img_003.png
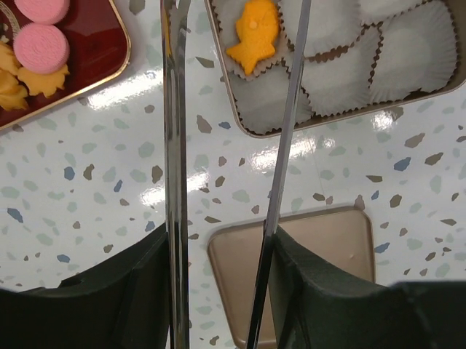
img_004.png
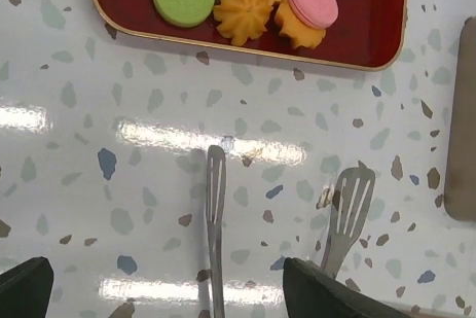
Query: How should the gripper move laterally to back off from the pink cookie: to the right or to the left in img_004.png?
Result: left
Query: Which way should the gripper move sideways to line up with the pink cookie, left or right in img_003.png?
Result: left
